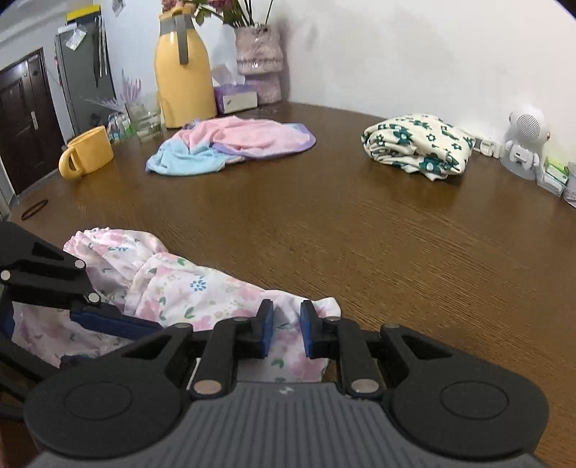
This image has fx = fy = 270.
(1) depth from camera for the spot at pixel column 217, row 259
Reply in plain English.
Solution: About 22.3 cm.
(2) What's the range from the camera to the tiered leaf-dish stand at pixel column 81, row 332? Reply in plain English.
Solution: This image doesn't seem to have a tiered leaf-dish stand in it.
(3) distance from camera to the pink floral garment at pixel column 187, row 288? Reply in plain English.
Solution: I'd estimate 16.1 cm.
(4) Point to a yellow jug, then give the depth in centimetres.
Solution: column 184, row 72, 49.8 cm
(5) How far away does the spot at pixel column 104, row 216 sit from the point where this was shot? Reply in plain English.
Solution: The depth is 30.0 cm.
